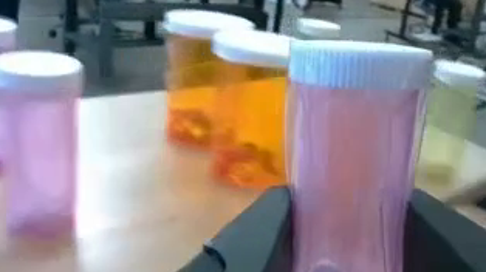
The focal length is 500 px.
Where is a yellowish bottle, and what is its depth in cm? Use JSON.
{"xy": [449, 121], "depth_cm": 26.6}
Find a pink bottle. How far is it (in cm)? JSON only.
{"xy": [359, 82], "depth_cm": 8.6}
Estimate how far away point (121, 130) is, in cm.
28.1
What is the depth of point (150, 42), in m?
3.488
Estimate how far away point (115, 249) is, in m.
0.180
